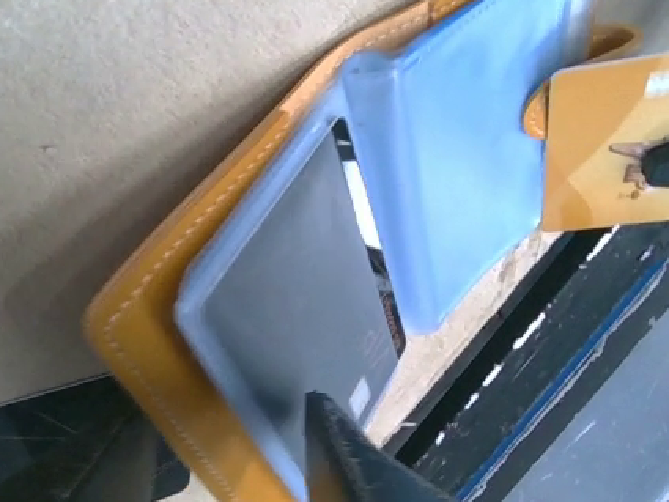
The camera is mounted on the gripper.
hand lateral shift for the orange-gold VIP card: Right 4.0 in
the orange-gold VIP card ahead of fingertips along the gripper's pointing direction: 2.8 in
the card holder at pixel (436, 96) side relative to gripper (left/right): Right
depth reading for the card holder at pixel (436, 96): 5.9 in
